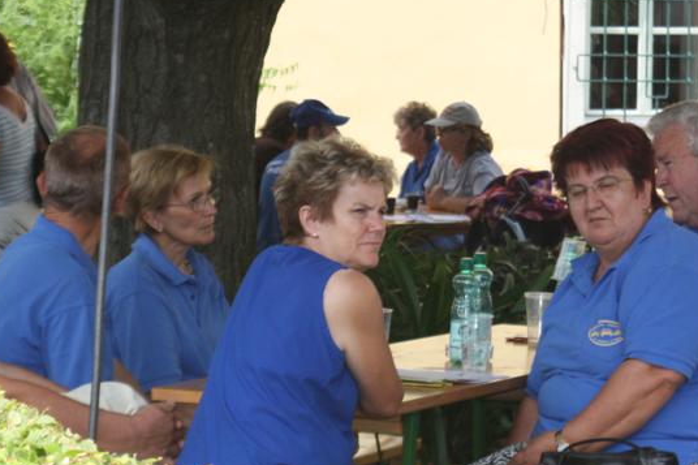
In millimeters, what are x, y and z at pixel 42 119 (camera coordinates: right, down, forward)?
(-1525, -563, 16423)

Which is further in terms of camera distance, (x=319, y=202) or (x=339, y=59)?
(x=339, y=59)

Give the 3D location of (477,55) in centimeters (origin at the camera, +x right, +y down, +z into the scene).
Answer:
(113, -155, 2899)

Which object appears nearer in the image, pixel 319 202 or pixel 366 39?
pixel 319 202

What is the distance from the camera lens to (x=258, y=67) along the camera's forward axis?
46.5ft

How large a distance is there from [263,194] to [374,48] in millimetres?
11092

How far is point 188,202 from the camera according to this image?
9.72 m

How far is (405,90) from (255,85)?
14642 mm

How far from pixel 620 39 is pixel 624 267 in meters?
22.4

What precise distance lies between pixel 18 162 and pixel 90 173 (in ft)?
20.8

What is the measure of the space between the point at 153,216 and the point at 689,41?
21222mm

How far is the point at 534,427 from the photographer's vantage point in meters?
8.93

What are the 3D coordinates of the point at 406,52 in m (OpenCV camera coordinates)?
(0.50, -1.56, 28.64)

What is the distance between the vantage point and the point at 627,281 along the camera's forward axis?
8.27 meters

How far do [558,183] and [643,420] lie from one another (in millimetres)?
1106

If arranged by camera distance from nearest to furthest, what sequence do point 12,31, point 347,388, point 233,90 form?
point 347,388
point 233,90
point 12,31

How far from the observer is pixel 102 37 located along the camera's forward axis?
1385cm

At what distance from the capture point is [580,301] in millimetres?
8591

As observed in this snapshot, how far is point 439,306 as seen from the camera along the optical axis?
14.6 meters

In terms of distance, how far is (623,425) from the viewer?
801 cm

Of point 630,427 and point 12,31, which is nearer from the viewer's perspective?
point 630,427

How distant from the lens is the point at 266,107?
1108 inches

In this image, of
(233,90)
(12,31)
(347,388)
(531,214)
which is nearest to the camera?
(347,388)
